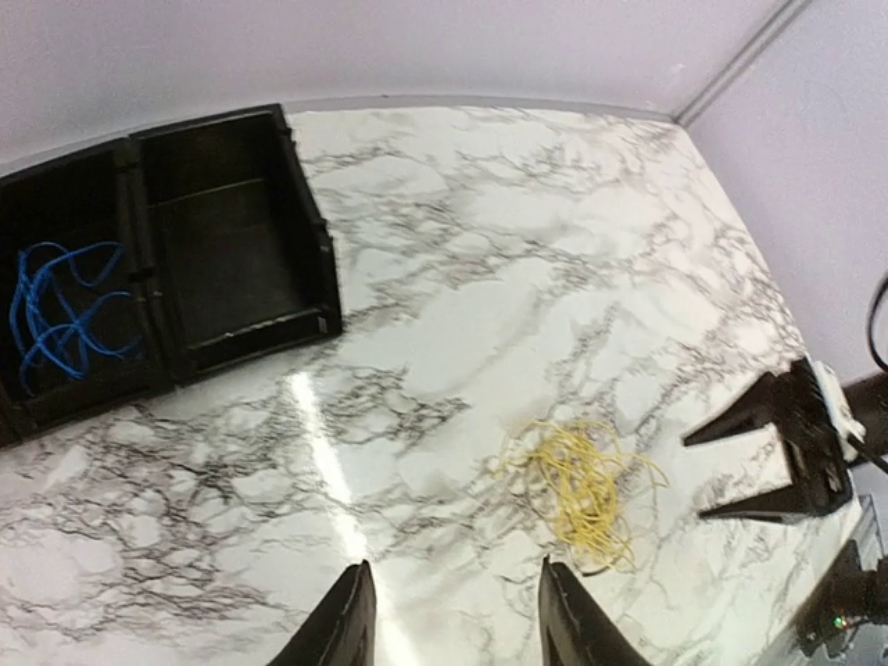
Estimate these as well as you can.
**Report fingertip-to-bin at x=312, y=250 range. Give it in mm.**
248 millimetres, roughly.

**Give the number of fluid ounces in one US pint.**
16 fluid ounces

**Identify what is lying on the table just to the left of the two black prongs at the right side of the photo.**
It is a loose tangle of thin yellow strands that look like string.

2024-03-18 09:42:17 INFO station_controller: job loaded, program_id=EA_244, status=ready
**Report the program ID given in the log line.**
The program ID is EA_244.

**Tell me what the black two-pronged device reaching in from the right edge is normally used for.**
It is normally used for grasping and picking up objects.

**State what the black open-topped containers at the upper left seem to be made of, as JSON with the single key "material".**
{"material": "plastic"}

